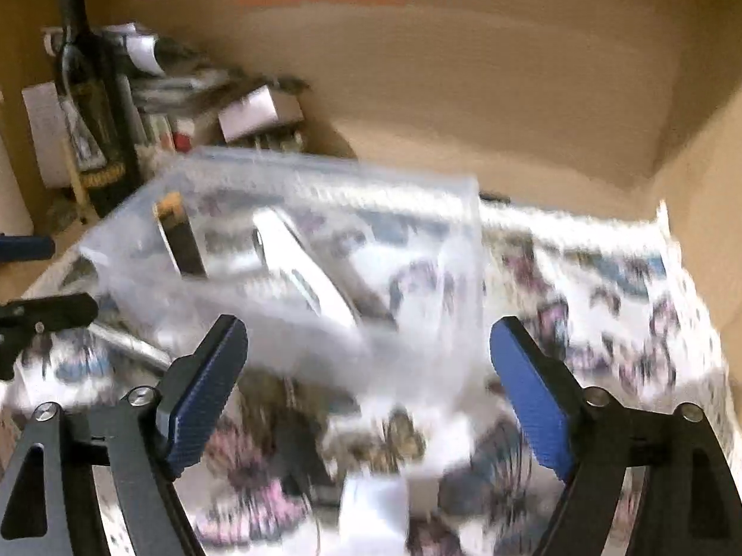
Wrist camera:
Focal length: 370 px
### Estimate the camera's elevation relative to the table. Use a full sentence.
The lens's height over the table is 20.3 cm.

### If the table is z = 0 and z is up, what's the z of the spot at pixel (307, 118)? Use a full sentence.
Relative to the table, the height of the spot at pixel (307, 118) is 4.9 cm.

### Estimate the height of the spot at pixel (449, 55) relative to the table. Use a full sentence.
The spot at pixel (449, 55) is 13.9 cm above the table.

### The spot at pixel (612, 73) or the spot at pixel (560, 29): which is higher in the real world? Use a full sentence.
The one that's higher is the spot at pixel (560, 29).

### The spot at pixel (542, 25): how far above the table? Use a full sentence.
Measured up from the table, the spot at pixel (542, 25) is at 18.9 cm.

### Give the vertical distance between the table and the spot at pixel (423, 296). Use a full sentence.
Measured up from the table, the spot at pixel (423, 296) is at 0.0 cm.

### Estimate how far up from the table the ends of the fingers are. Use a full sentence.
To bring its tips level with the table, the hand must descend 9.6 cm.

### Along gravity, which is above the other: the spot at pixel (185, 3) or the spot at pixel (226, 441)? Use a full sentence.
The one that's higher is the spot at pixel (185, 3).

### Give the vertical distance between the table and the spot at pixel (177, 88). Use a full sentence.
Relative to the table, the height of the spot at pixel (177, 88) is 11.7 cm.

